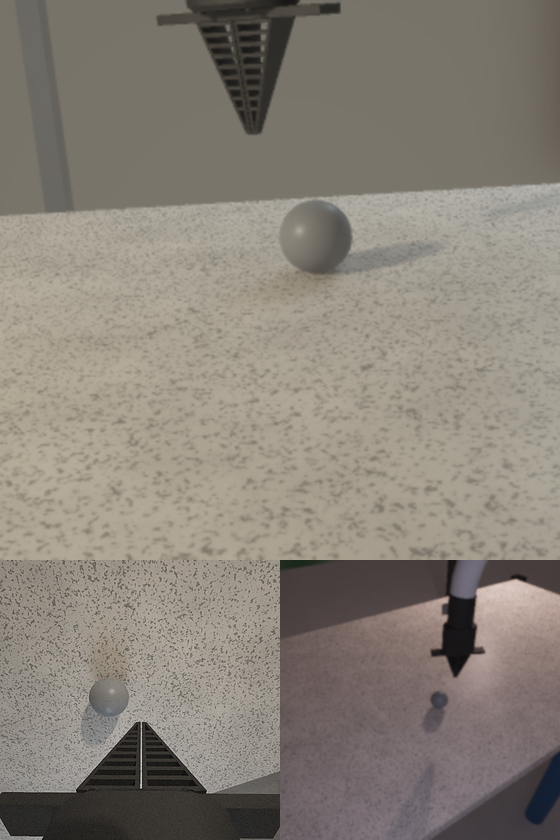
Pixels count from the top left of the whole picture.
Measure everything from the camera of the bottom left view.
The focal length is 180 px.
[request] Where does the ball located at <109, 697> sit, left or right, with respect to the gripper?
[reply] Left, that's it.
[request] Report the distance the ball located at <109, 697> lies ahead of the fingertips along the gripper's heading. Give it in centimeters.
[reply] I'd say 4.1 cm.
